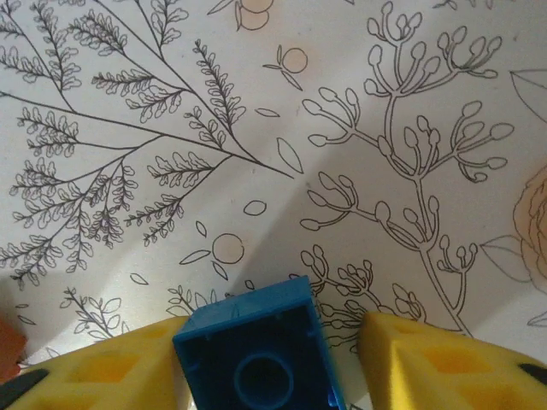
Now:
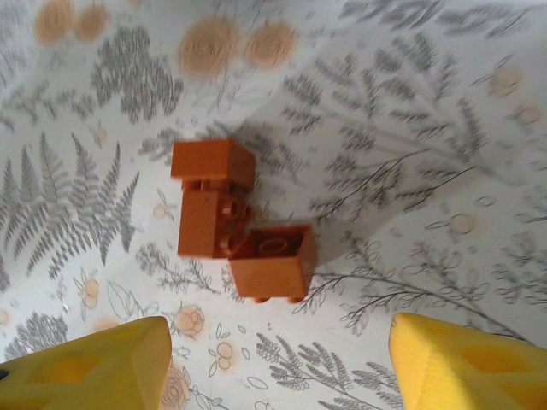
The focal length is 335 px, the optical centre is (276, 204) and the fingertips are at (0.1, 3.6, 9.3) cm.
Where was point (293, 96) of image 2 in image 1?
out of view
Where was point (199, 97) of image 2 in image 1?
out of view
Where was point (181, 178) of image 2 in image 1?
out of view
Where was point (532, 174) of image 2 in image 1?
[312, 155]
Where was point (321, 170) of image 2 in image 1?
[5, 194]
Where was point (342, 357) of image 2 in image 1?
out of view
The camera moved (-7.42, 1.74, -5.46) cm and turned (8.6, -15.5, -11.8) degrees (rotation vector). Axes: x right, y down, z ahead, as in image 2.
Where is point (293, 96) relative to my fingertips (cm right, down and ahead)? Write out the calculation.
Same point in image 1: out of view, so can't triangulate
Depth: about 18.1 cm
Right of the camera = (x - centre x) * depth / focal length = (293 - 276) * 18.1 / 335 = 0.9 cm
Down from the camera = (y - centre y) * depth / focal length = (96 - 204) * 18.1 / 335 = -5.8 cm
Offset = (right, down, depth) - fingertips = (0.9, -5.8, 18.1) - (0.1, 3.6, 9.3) = (0.8, -9.4, 8.8) cm
Between the fingers? no
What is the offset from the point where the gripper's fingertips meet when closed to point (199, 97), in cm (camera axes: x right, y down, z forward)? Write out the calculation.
Same point in image 1: out of view, so can't triangulate
Depth: about 20.1 cm
Right of the camera = (x - centre x) * depth / focal length = (199 - 276) * 20.1 / 335 = -4.6 cm
Down from the camera = (y - centre y) * depth / focal length = (97 - 204) * 20.1 / 335 = -6.4 cm
Offset = (right, down, depth) - fingertips = (-4.6, -6.4, 20.1) - (0.1, 3.6, 9.3) = (-4.7, -10.0, 10.8) cm
Between the fingers? no
